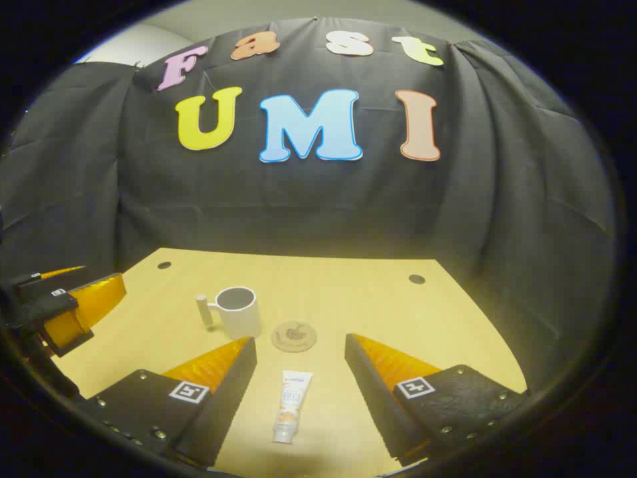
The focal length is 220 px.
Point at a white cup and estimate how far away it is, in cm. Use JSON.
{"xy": [241, 319], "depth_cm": 31.1}
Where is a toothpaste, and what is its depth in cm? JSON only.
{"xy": [296, 379], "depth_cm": 26.2}
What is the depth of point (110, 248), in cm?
77.2
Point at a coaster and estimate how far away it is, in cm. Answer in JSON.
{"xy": [294, 334], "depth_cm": 35.3}
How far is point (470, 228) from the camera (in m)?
0.561
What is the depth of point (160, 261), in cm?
66.6
